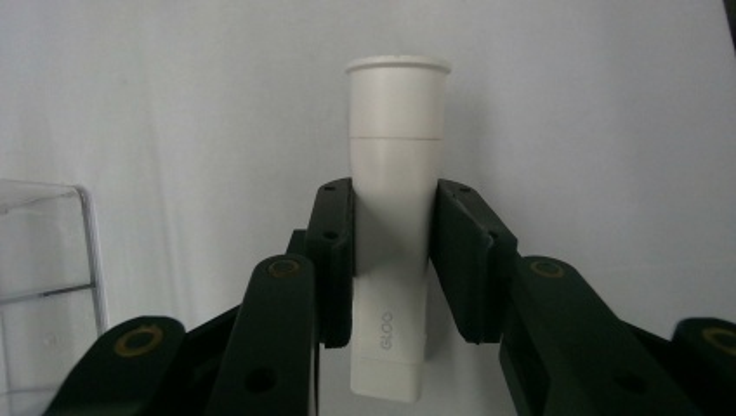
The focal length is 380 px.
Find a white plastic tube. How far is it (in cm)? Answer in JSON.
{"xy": [396, 82], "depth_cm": 8.7}
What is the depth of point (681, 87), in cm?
10.7
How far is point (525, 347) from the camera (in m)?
0.07
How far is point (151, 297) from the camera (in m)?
0.15
